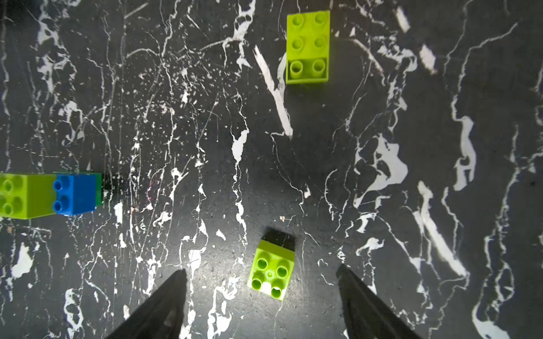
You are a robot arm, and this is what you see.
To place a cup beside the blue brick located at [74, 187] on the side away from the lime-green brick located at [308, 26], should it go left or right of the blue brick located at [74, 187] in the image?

Left

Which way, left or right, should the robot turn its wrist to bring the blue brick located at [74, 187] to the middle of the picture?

Left

